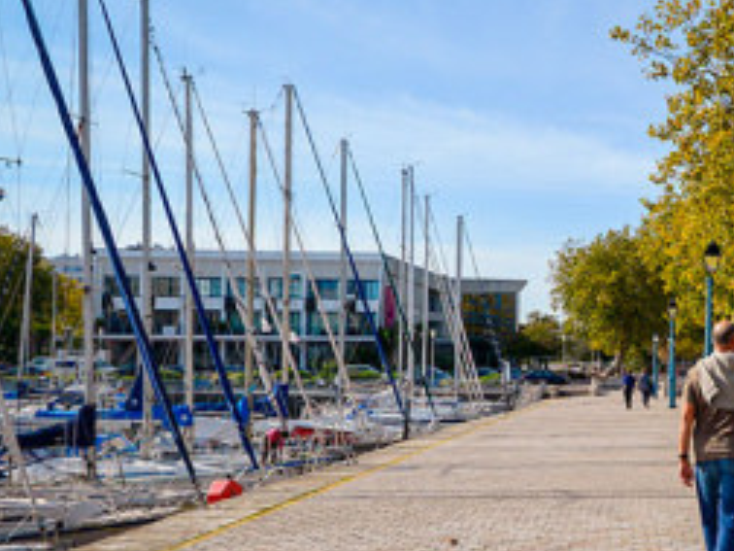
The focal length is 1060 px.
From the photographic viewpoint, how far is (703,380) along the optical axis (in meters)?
6.64

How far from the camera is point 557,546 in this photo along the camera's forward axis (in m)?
9.05

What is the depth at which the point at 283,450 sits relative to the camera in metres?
23.0

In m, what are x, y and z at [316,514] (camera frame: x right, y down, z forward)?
(-0.54, 2.66, 11.82)

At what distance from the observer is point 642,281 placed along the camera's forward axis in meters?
61.7

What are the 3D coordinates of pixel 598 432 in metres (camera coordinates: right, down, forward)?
(5.85, 3.98, 25.98)

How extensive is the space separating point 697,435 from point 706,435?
0.11 meters

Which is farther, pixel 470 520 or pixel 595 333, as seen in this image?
pixel 595 333

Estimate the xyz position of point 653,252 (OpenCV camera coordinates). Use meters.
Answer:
(11.25, -0.91, 40.31)

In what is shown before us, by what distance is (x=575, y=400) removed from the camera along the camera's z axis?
2145 inches

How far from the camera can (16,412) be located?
1255 inches

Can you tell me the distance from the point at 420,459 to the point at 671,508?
8.76 metres

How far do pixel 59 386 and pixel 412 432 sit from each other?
66.4 ft

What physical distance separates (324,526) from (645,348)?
57.9 m

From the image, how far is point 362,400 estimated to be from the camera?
134 ft

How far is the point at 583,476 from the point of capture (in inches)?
594

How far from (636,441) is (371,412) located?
16.4 metres

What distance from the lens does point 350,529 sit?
10588mm

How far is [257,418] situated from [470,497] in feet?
65.1
